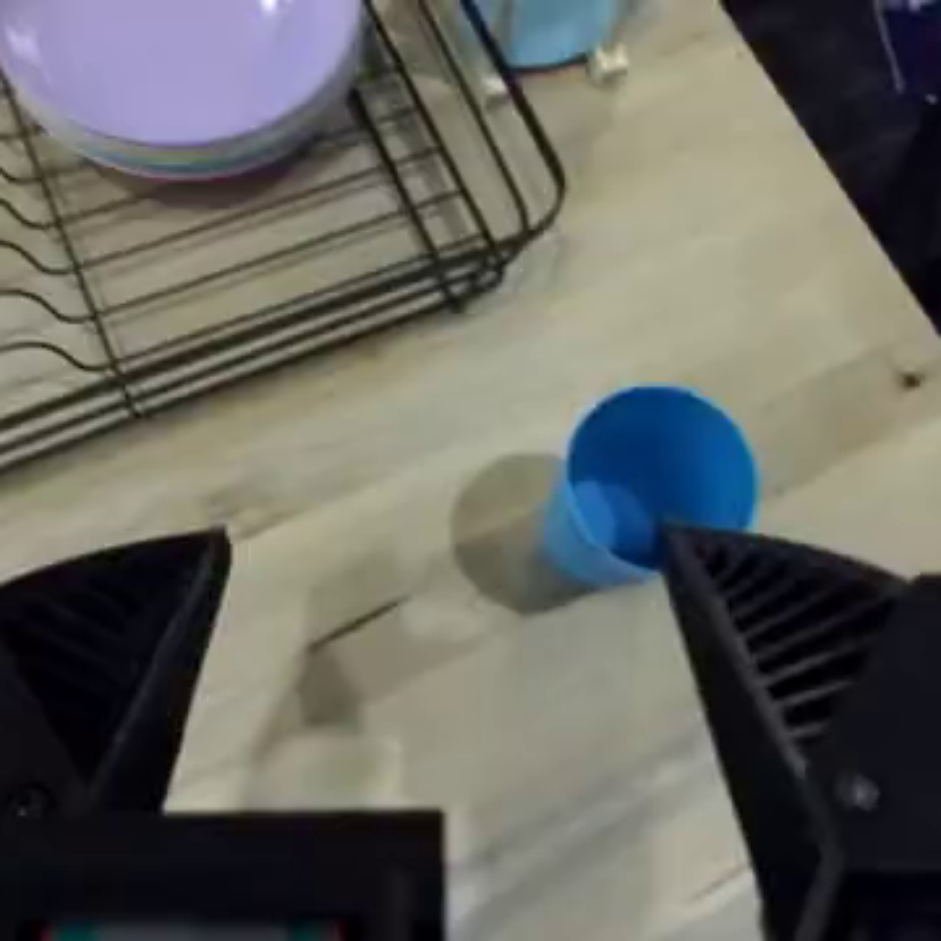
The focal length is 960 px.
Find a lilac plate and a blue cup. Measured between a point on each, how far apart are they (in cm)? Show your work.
Lilac plate: pixel (171, 74), depth ~ 44.7 cm
Blue cup: pixel (660, 466), depth ~ 42.0 cm
Offset across the image ~ 28.8 cm
Depth offset = 44.7 - 42.0 = 2.7 cm
Distance = sqrt(offset across the image**2 + depth offset**2) = sqrt(28.8**2 + 2.7**2) = 28.9 cm
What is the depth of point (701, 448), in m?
0.393
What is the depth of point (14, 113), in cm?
50.1
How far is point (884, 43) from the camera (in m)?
1.460
